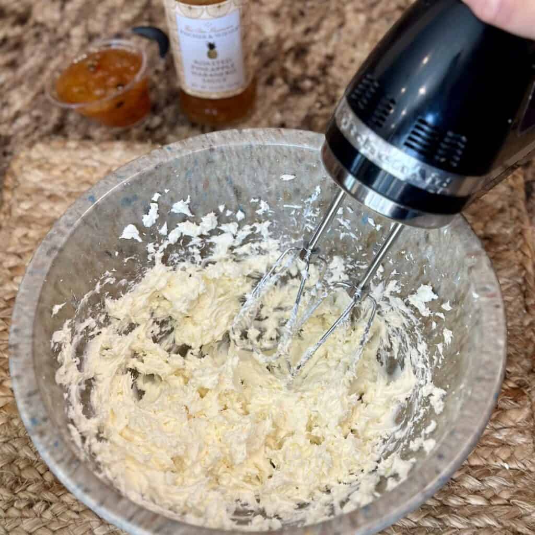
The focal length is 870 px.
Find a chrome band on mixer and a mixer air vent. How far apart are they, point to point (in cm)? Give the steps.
Chrome band on mixer: pixel (399, 159), depth: about 41.4 cm
Mixer air vent: pixel (436, 144), depth: about 41.0 cm
Offset in the image plane: about 1.8 cm
Depth offset = 41.4 - 41.0 = 0.4 cm
Straight-line distance = sqrt(offset in the image plane^2 + depth offset^2) = sqrt(1.8^2 + 0.4^2) = 1.8 cm
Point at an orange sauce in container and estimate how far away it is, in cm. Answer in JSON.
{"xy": [106, 87], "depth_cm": 67.0}
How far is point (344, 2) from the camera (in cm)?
75.2
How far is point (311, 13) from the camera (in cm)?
74.7
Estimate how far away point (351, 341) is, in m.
0.567
